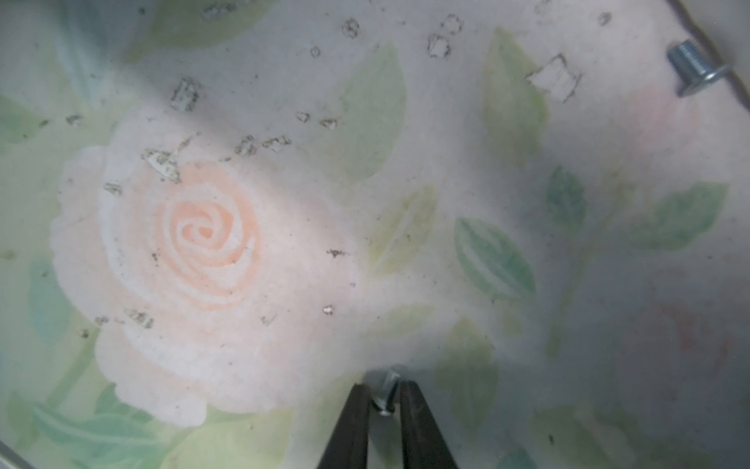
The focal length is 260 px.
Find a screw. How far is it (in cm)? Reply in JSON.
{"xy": [384, 399], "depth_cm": 9.9}
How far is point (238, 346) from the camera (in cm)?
10.0
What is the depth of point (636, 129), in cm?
9.3
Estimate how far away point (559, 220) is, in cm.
9.5
